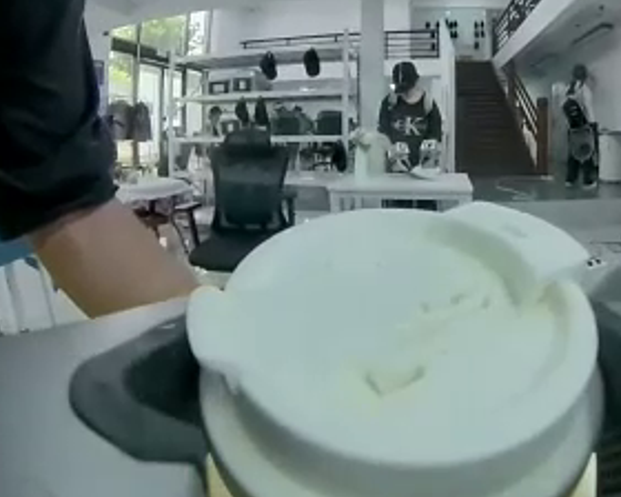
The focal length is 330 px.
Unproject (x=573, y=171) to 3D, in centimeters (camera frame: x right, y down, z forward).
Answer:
(356.4, -85.3, 360.6)

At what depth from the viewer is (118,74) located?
575.1 centimetres

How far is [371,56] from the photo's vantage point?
10.368 ft

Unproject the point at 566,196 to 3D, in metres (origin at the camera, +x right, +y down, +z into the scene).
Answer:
(2.938, -0.440, 3.153)

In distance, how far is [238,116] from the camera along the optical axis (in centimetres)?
319.1

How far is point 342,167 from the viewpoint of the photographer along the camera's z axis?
3030mm

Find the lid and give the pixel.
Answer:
[393, 371]

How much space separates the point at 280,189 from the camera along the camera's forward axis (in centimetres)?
222.0

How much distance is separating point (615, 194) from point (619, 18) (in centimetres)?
262.1

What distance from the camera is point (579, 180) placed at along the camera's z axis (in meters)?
3.56

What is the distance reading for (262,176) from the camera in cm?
226.4

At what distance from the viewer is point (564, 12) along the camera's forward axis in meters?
2.59
